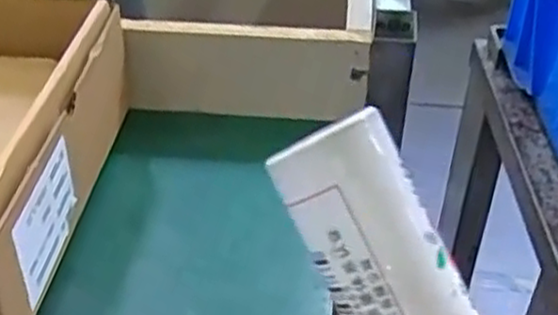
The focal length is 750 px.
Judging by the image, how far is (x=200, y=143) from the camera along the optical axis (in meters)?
0.541

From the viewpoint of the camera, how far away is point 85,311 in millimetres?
415

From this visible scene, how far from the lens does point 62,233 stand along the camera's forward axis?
421mm

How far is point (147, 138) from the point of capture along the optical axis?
0.544 meters

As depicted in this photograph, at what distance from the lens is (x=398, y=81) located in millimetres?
541

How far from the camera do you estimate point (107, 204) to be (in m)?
0.479

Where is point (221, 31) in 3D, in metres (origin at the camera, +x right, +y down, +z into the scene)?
(-0.041, -0.088, 0.533)

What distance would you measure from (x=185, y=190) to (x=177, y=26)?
121mm

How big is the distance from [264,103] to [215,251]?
0.149 meters

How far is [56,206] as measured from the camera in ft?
1.342

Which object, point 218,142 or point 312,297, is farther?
point 218,142

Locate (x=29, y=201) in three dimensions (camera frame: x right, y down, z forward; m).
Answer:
(-0.127, 0.022, 0.375)

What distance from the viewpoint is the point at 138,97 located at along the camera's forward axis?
0.568 meters

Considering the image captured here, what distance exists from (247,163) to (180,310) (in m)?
0.136

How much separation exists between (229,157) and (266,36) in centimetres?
8.8

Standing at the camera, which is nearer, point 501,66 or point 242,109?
point 242,109

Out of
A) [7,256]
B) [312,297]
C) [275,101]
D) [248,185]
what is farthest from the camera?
[275,101]

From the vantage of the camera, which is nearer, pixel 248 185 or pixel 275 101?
pixel 248 185

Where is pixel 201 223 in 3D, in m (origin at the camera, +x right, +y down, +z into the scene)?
(-0.049, 0.042, 0.475)

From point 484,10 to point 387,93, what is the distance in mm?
2056

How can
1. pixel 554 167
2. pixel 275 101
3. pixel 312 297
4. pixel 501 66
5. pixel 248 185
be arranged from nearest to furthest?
pixel 312 297, pixel 248 185, pixel 275 101, pixel 554 167, pixel 501 66

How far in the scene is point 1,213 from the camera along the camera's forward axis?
35.1 centimetres

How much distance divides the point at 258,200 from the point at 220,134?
0.258ft
